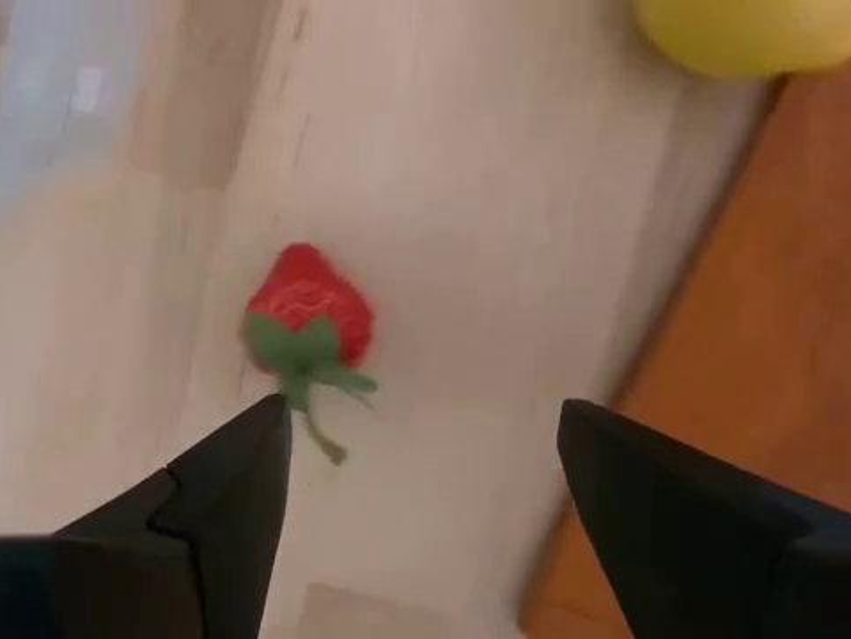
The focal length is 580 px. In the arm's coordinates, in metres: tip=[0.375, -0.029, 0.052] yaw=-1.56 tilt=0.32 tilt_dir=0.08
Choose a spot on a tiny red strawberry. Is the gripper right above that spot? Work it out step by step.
Tiny red strawberry: pixel (309, 320)
Where the gripper would land: (404, 381)
Error right in the image: about -0.023 m
Error up in the image: about 0.018 m
Image right, in the arm's axes = (cos(yaw), sin(yaw)) = (cos(-1.56), sin(-1.56)) = (0.011, -1.000)
Image up, in the arm's axes = (-sin(yaw), cos(yaw)) = (1.000, 0.011)
Move = error right * image right + error up * image up = -0.023 * (0.011, -1.000) + 0.018 * (1.000, 0.011) = (0.018, 0.023) m
New position = tip + move = (0.375, -0.029) + (0.018, 0.023) = (0.393, -0.006) m
Length of the move = sqrt(0.018^2 + 0.023^2) = 0.029 m
Lined up (within 0.02 m)? 0.029 >= 0.02, so no
